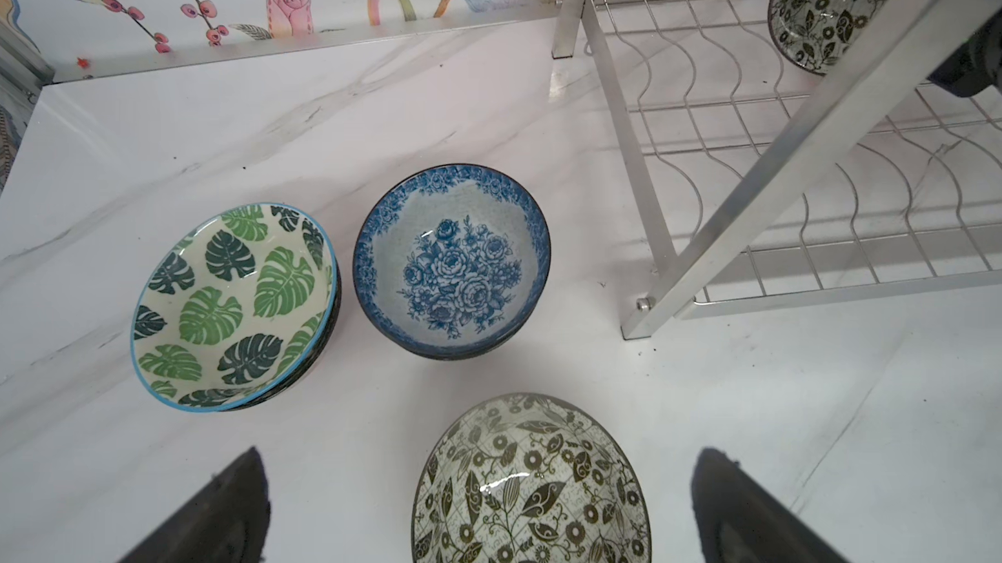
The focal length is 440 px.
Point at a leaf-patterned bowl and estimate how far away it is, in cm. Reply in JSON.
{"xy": [528, 523], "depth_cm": 23.9}
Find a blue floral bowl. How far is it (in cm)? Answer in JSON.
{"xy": [455, 244], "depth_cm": 30.5}
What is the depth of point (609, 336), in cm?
30.6
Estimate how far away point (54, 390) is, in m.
0.30
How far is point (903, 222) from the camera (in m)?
0.34
